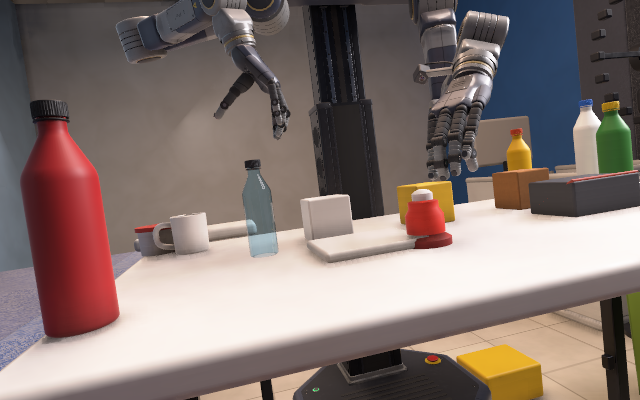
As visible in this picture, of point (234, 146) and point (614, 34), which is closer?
point (614, 34)

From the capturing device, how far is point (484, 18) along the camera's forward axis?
61.1cm

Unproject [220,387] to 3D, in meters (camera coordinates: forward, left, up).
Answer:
(0.291, 0.074, -0.140)

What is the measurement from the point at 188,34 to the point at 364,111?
19.38 inches

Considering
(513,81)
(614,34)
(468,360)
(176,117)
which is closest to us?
(468,360)

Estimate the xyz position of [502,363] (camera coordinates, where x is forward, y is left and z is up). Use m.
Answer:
(1.357, -0.635, -0.569)

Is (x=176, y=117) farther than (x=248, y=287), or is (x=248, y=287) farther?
(x=176, y=117)

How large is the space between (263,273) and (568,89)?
117.75 inches

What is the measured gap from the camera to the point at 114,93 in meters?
3.657

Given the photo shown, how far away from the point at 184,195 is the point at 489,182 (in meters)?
2.777

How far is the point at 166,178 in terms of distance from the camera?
3.781 meters

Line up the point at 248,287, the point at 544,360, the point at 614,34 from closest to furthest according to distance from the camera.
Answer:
the point at 248,287, the point at 544,360, the point at 614,34

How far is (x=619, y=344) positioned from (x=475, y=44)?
1.047m

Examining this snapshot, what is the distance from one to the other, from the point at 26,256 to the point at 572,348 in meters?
3.674

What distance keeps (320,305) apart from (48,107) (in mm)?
312

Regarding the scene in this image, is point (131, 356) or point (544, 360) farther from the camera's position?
point (544, 360)

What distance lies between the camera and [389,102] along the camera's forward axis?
14.074 feet

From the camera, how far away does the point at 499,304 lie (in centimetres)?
34.3

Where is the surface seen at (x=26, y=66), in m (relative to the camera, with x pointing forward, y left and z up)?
(3.487, 2.624, 1.194)

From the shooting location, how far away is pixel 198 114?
3834mm

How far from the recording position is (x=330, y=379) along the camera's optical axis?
113.9 centimetres

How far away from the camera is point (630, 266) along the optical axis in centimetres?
37.7

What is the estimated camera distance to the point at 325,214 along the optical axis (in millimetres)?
707
